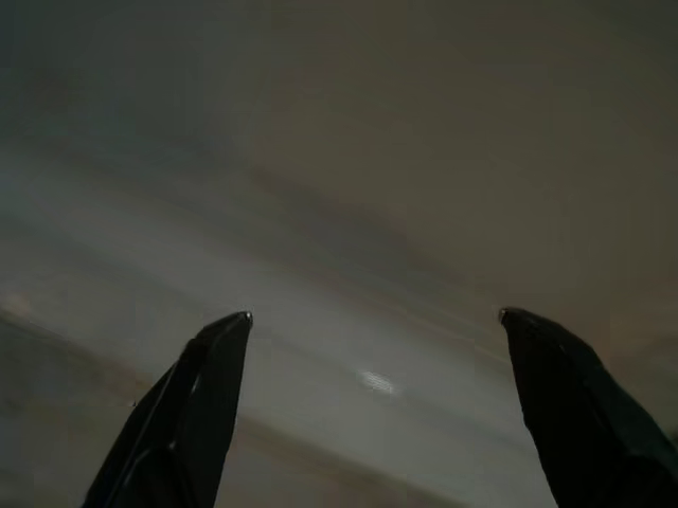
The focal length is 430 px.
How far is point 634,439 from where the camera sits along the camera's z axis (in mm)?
65

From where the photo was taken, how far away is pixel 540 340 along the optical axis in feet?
0.296

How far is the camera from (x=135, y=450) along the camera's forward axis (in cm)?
6.6

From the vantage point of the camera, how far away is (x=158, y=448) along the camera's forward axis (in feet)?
0.215

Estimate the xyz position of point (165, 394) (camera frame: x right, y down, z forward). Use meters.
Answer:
(-0.031, 0.025, 0.074)

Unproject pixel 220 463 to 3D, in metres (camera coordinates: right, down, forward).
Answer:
(-0.023, 0.042, 0.083)

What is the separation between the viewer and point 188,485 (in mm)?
70

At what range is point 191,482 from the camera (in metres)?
0.071

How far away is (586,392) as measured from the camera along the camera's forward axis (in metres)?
0.074

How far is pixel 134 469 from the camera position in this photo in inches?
2.52

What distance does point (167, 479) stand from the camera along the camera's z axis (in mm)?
67
